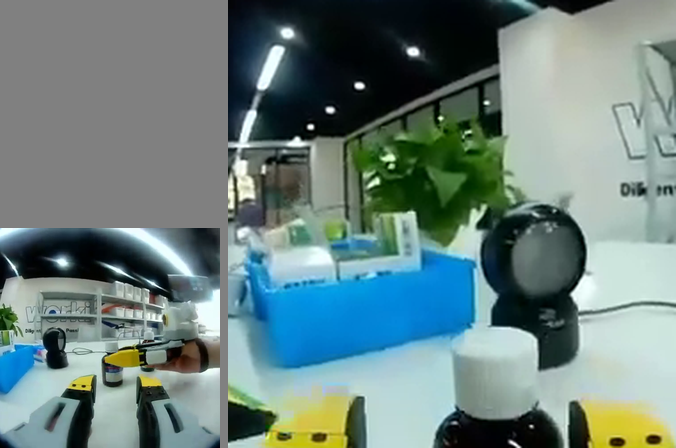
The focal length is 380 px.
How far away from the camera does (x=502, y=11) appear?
314.2 cm

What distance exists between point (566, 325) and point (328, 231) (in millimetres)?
483

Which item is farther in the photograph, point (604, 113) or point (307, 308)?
point (604, 113)

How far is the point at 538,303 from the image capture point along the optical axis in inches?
11.98

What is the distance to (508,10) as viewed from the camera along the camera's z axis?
10.158ft

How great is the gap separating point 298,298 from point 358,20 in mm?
3745

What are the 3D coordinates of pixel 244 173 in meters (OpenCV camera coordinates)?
(-3.419, -0.821, 5.498)

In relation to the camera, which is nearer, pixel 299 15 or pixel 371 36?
pixel 299 15

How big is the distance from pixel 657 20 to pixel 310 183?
5.55 meters

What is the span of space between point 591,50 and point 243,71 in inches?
163.64

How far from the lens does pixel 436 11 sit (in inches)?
125.53

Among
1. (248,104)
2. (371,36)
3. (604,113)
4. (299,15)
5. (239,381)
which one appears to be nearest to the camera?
(239,381)

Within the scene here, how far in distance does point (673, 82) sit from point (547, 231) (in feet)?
8.34

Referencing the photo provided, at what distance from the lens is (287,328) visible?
0.31m

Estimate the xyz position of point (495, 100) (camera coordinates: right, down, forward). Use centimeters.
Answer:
(49.5, -144.1, 420.8)

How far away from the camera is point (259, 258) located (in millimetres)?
474

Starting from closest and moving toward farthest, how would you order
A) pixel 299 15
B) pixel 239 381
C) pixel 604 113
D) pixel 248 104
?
pixel 239 381 < pixel 604 113 < pixel 299 15 < pixel 248 104

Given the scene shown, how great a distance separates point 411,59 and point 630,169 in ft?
9.64

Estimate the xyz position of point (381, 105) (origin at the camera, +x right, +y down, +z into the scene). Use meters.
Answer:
(-1.135, -1.875, 5.736)

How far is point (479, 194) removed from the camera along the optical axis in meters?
0.69

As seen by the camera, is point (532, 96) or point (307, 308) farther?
point (532, 96)

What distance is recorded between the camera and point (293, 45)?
3.63m

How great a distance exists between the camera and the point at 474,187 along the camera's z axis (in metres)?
0.68
